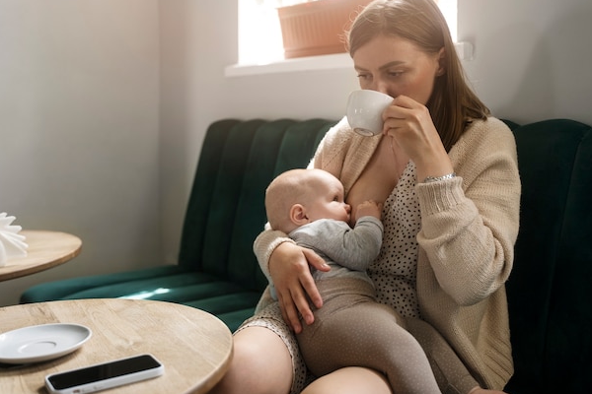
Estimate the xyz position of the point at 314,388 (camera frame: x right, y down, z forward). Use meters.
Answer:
(0.03, 0.33, 1.06)

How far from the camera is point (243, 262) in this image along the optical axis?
2.32m

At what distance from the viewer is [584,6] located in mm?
1491

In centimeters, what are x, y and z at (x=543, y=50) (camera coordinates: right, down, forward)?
(63, -38, 158)

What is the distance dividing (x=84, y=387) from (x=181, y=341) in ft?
0.74

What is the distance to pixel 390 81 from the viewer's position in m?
1.40

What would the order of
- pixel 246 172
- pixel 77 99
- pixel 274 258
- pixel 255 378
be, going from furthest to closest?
pixel 77 99 → pixel 246 172 → pixel 274 258 → pixel 255 378

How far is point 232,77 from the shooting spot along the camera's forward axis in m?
2.75

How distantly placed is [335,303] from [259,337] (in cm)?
17

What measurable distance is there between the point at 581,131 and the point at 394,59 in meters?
0.48

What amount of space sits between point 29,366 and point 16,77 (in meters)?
2.08

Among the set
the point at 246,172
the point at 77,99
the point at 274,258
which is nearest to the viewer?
the point at 274,258

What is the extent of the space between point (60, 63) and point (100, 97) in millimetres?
241

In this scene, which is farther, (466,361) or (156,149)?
(156,149)

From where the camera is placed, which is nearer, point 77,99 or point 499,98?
point 499,98

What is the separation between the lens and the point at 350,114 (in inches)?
53.6

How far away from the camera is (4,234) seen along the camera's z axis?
1804 mm

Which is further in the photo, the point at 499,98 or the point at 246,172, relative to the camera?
the point at 246,172

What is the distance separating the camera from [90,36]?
2927mm

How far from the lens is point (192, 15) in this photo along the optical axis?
295 cm

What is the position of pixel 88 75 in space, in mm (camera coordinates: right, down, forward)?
(-994, -583, 2939)

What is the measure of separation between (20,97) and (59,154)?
311 mm

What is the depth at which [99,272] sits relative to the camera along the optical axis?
10.2 ft
